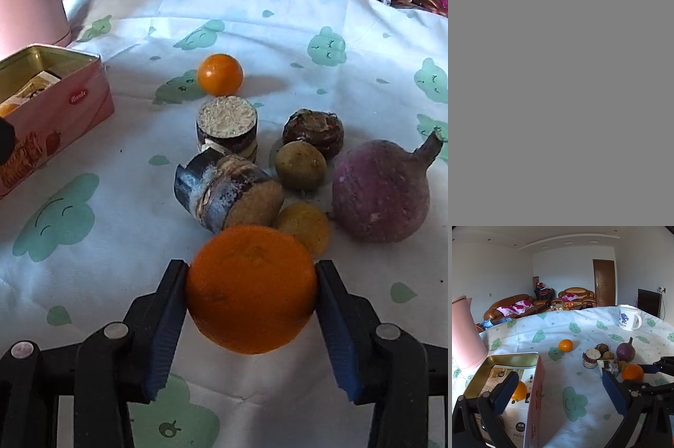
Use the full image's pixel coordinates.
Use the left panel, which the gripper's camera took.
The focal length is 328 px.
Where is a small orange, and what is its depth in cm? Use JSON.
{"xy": [219, 73], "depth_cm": 24.2}
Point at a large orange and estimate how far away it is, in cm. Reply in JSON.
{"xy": [252, 288], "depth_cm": 9.6}
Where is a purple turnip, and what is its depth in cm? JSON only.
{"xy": [382, 193], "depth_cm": 13.3}
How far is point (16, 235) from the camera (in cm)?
15.6
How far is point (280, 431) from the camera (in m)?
0.10
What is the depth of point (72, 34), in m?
0.41
